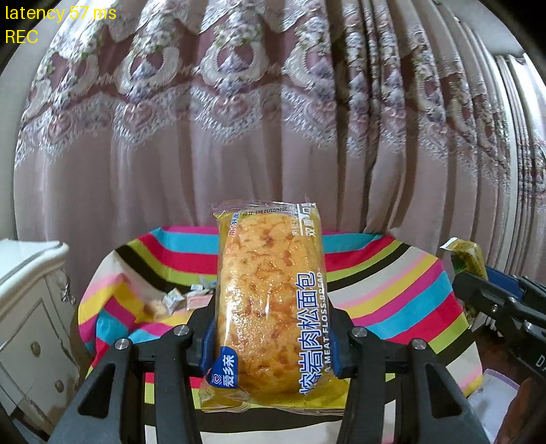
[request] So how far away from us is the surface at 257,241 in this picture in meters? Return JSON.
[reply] {"answer_m": 0.118}
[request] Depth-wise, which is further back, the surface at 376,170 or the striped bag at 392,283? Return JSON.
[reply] {"answer": "surface at 376,170"}
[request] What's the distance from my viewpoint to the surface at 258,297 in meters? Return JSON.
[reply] {"answer_m": 0.097}
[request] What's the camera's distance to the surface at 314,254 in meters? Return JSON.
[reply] {"answer_m": 0.113}
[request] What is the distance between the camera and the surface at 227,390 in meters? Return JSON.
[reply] {"answer_m": 0.077}
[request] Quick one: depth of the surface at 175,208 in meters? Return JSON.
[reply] {"answer_m": 0.638}
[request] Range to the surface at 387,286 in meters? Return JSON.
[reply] {"answer_m": 0.512}
